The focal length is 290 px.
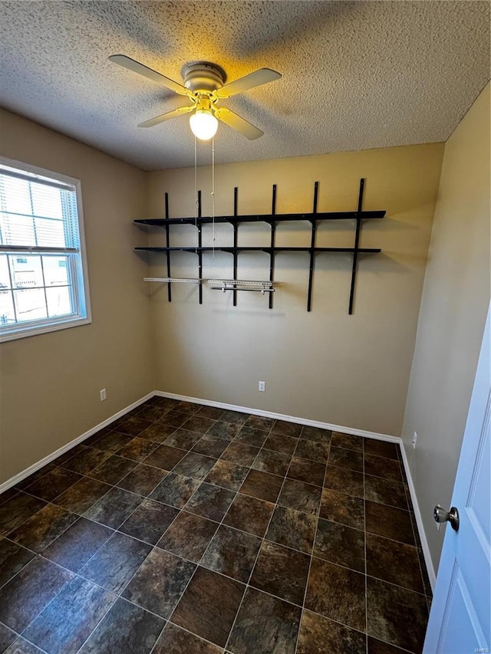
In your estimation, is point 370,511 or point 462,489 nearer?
point 462,489

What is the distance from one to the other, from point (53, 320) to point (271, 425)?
2351 millimetres

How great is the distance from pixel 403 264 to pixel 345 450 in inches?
71.2

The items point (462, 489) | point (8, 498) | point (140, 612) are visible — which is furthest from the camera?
point (8, 498)

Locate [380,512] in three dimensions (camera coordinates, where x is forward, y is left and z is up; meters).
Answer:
(2.03, -0.96, -1.32)

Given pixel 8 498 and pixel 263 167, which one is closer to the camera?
pixel 8 498

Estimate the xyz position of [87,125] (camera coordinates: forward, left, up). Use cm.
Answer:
(218, 121, 154)

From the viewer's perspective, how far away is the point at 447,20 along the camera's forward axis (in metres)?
1.16

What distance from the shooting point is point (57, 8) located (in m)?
1.16

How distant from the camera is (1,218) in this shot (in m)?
2.04

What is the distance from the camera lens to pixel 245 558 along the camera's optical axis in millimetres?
1681

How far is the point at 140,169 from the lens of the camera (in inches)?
125

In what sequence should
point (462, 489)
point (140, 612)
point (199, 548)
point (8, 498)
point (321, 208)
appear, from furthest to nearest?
point (321, 208), point (8, 498), point (199, 548), point (140, 612), point (462, 489)

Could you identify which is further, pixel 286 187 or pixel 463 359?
pixel 286 187

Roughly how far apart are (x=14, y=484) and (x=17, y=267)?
1.67 metres

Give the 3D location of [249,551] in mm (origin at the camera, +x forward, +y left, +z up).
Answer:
(1721, -25, -1356)

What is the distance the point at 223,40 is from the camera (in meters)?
1.31

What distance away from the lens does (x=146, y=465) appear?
247cm

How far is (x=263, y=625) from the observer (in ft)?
4.48

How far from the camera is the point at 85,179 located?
8.51 ft

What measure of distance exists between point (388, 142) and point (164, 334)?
3.00 meters

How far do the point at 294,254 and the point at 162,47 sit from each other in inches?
72.4

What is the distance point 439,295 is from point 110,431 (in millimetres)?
3218
